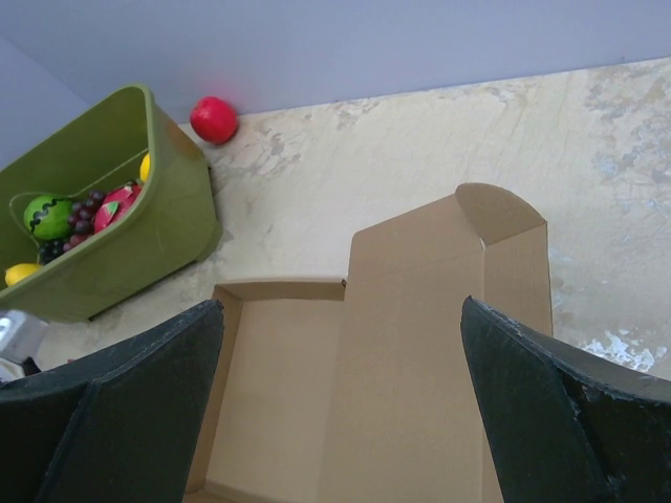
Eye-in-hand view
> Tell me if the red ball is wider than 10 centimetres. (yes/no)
No
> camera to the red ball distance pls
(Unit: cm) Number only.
69.4
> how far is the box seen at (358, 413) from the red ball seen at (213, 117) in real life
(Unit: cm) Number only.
54.5
